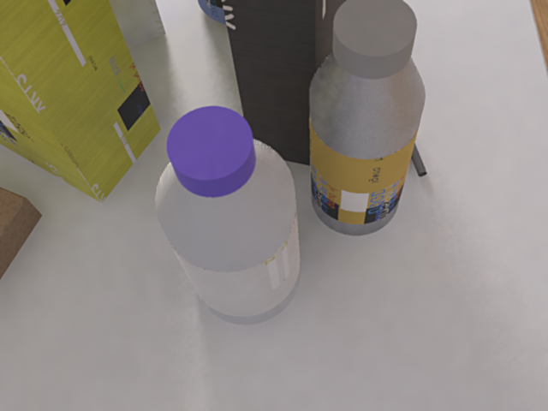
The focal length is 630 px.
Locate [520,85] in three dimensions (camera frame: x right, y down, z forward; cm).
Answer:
(14.7, -7.2, 37.7)

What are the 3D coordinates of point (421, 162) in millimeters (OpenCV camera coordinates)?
(82, -24, 353)

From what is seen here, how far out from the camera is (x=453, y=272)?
1.079ft

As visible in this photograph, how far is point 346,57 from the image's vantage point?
9.03 inches

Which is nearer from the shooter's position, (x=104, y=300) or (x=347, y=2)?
(x=347, y=2)

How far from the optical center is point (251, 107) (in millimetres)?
323

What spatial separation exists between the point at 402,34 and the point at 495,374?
17.4cm

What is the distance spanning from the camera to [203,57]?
1.316ft

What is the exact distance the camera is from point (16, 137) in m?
0.342

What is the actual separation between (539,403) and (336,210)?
0.132 meters

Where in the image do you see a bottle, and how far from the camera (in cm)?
(365,116), 24.7 cm

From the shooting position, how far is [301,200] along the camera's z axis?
0.352 m

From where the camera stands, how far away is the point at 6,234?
1.092ft

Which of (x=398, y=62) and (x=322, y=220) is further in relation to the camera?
(x=322, y=220)

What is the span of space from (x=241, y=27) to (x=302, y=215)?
117 millimetres

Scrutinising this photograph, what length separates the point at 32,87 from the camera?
0.267 m

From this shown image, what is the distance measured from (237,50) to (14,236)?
161 millimetres

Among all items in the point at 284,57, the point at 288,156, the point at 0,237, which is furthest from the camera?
the point at 288,156
